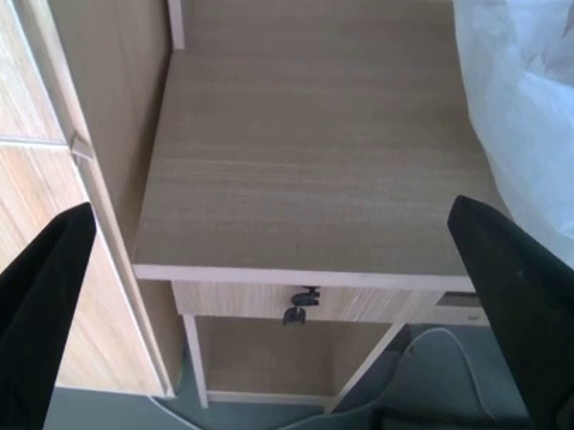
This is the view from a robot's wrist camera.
Could you check if pixel 257,62 is closer to the camera than 83cm?
yes

Between pixel 270,312 and pixel 435,330, what's closest to the camera?
Between pixel 270,312 and pixel 435,330, the one closer to the camera is pixel 270,312.

So how far away from us is the bag at pixel 566,114 in this picture?
The bag at pixel 566,114 appears at a camera distance of 36.8cm.

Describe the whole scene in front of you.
You are looking down at a wood-grain desk with a light edge, with a translucent white plastic bag on the right and wooden panels on the left. Below the desktop is a drawer front with small dark keys or a lock hanging from it, above an open compartment. A pale cable runs across the grey-green floor, and two dark gripper fingers show at the sides.

For this image, determine the depth of pixel 179,191.
Looking through the camera, pixel 179,191 is about 47.4cm away.

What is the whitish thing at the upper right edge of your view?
A translucent white plastic bag.

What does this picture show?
It shows a mostly bare wooden desk seen from above between two dark gripper fingers, with a white plastic bag at one side and a drawer and open compartment underneath.

